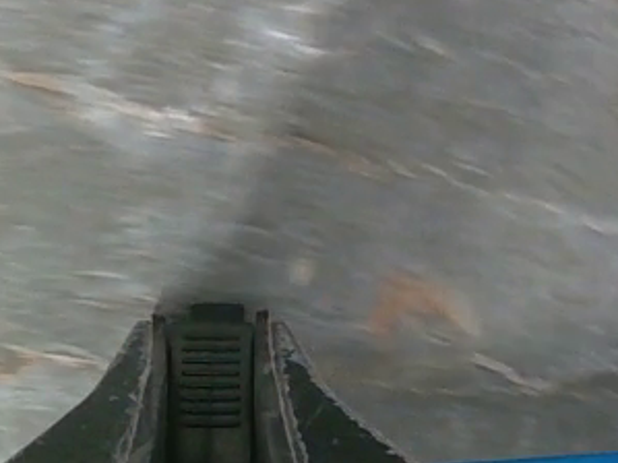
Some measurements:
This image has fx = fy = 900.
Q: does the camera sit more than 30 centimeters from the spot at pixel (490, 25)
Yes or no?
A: No
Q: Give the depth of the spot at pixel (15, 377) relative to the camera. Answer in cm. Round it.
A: 15 centimeters
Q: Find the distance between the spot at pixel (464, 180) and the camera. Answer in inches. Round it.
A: 6 inches
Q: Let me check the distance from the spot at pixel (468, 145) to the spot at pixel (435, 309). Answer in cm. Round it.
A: 3 centimeters
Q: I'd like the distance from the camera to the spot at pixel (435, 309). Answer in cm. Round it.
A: 16 centimeters
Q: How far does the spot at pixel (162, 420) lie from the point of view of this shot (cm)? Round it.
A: 10 centimeters
